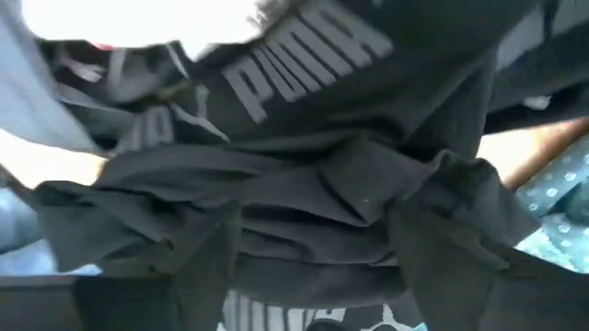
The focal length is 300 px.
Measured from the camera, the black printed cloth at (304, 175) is 0.116 meters away.
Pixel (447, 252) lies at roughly 0.071 meters from the camera.
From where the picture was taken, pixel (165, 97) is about 0.134 meters away.
